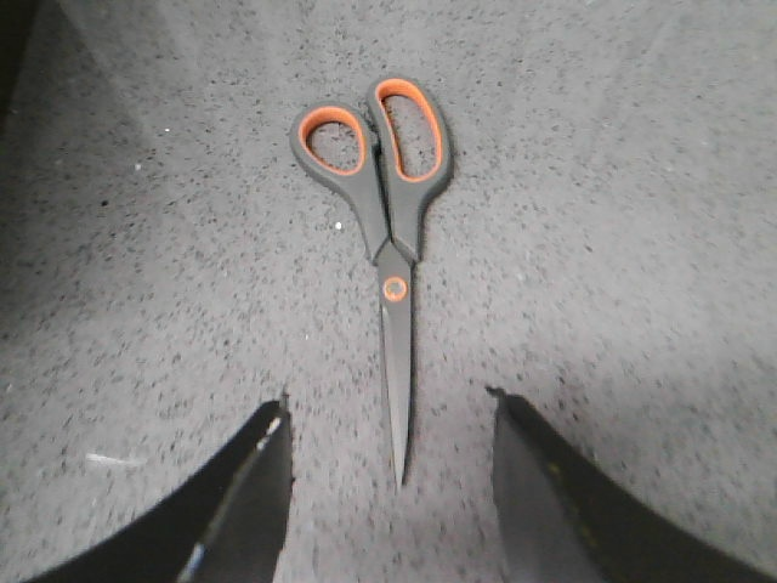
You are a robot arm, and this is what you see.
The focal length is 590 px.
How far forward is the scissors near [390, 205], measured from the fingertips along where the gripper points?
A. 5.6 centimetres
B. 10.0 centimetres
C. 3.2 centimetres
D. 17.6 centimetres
D
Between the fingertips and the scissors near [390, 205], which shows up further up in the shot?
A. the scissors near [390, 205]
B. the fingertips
A
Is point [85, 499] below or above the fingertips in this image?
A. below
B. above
A
